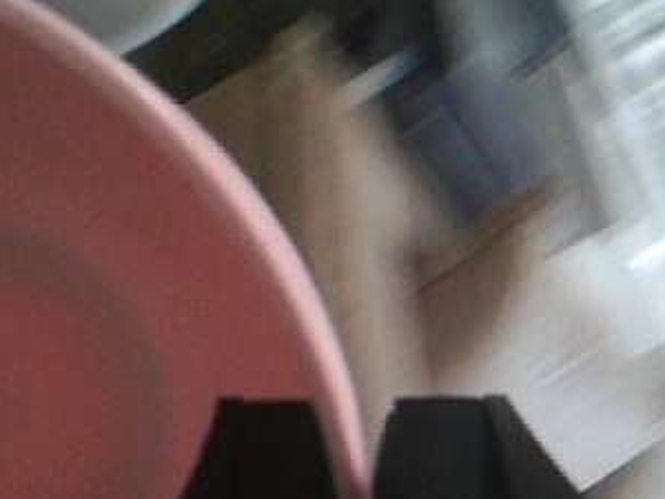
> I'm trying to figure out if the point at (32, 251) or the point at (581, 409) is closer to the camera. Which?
The point at (32, 251)
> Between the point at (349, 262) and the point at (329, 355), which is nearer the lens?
The point at (329, 355)
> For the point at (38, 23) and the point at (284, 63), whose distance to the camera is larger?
The point at (284, 63)
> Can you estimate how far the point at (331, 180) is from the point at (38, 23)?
1.40 m
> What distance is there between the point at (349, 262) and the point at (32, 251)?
1.26 m
